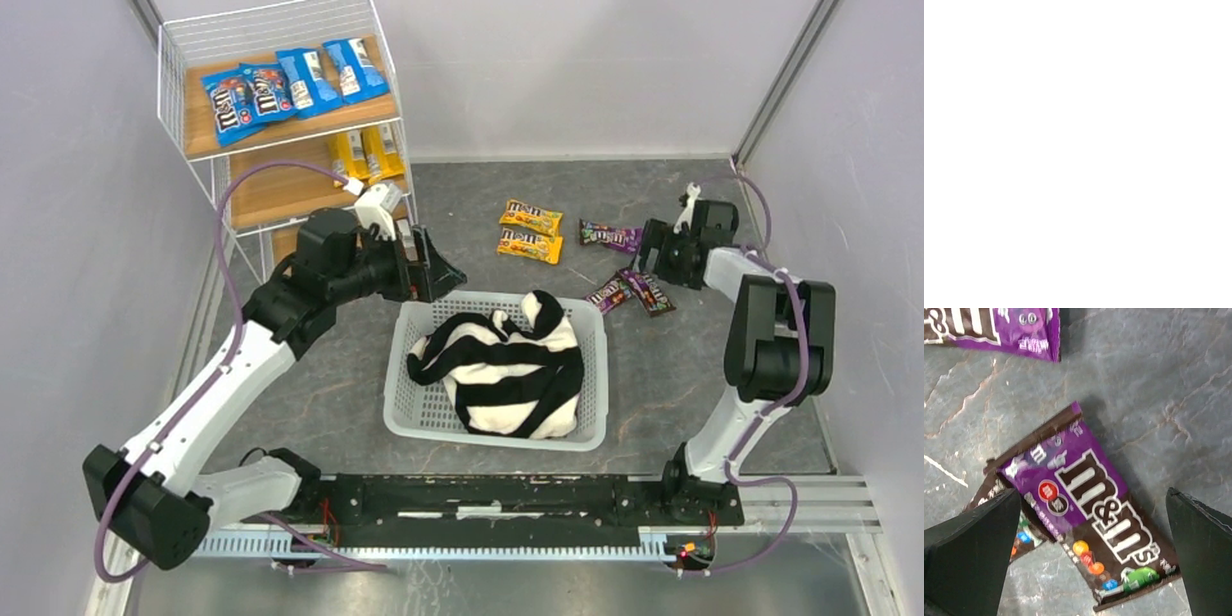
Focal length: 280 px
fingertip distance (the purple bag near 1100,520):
1.5 centimetres.
